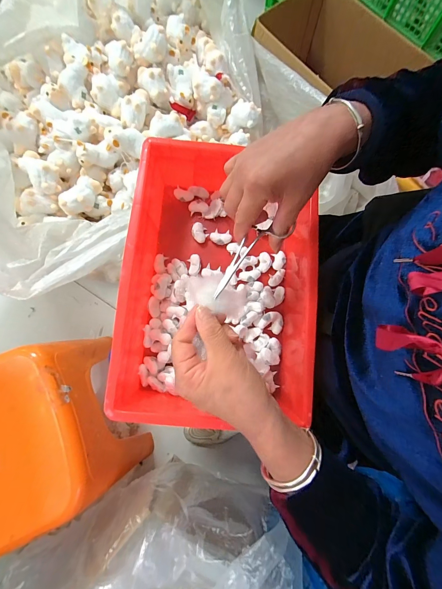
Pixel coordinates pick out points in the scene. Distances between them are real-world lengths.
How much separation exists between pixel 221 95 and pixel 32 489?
3.490 feet

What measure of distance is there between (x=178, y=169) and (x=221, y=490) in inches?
23.80

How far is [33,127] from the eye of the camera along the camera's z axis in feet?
2.434

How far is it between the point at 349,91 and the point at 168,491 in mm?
667

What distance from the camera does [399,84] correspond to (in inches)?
10.95

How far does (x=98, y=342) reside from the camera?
28.29 inches

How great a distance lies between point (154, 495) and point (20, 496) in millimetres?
230

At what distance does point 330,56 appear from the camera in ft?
2.991

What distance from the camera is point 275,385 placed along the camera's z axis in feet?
1.314

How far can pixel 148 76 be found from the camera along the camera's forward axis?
78.4 cm

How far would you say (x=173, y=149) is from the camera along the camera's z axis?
371 millimetres

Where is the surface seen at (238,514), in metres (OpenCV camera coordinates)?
(0.031, 0.398, 0.484)

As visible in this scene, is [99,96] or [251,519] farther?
[99,96]

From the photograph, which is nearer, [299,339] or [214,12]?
[299,339]

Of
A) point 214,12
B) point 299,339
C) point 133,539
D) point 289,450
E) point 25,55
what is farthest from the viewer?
point 214,12

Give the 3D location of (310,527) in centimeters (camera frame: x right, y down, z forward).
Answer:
(8.8, 22.8, 26.2)

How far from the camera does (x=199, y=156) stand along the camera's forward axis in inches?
15.01

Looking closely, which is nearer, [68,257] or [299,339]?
[299,339]

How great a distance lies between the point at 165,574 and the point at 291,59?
115.7 centimetres

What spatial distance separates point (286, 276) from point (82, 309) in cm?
71.5

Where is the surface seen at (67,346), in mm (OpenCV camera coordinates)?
(-338, 115, 592)

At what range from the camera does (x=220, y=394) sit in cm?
23.7

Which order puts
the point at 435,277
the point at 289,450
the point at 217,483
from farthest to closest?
the point at 217,483, the point at 289,450, the point at 435,277
